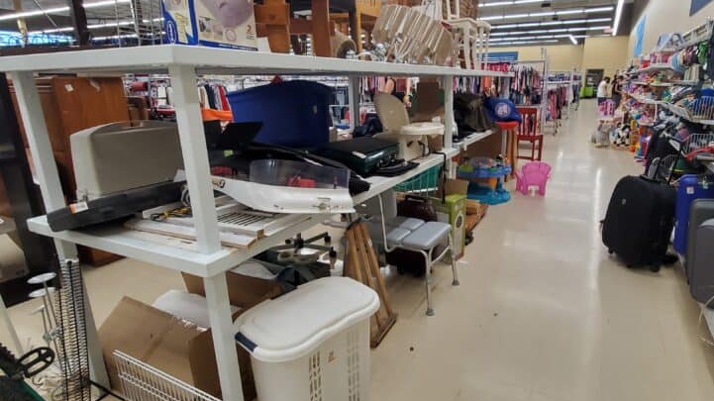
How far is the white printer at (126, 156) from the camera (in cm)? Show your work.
Endpoints: (72, 167), (180, 145)
Actual size ~ 38.5 cm
Size in the image = sqrt((180 - 72)**2 + (167 - 145)**2) = 110 px
Focal length ~ 390 px
Depth = focal length * actual size / size in the image = 390 * 38.5 / 110 = 136.5 cm
